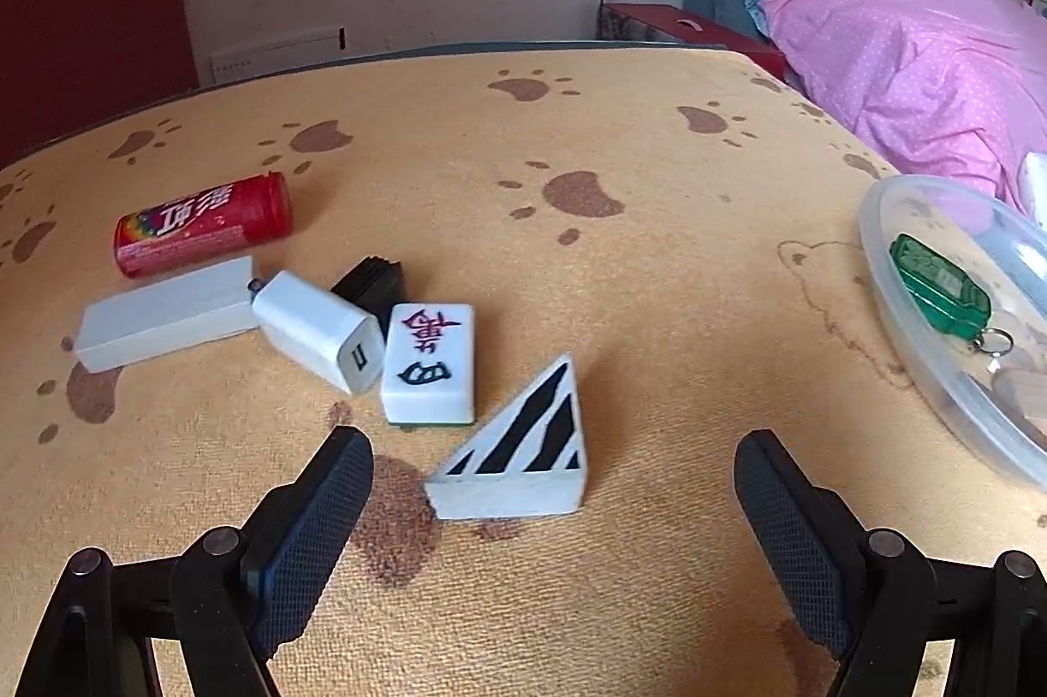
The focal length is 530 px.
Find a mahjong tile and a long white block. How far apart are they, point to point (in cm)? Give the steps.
Mahjong tile: at (431, 364), depth ≈ 16.2 cm
Long white block: at (165, 313), depth ≈ 17.0 cm
Offset in the image plane ≈ 11.7 cm
Depth offset = 17.0 − 16.2 = 0.8 cm
Distance = √(offset in the image plane² + depth offset²) = √(11.7² + 0.8²) = 11.7 cm
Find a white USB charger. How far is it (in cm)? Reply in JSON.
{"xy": [319, 330], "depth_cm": 15.5}
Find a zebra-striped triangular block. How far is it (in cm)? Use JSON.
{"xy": [518, 454], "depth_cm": 13.2}
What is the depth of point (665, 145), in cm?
31.5
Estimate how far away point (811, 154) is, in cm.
33.6
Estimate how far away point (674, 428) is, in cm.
17.3
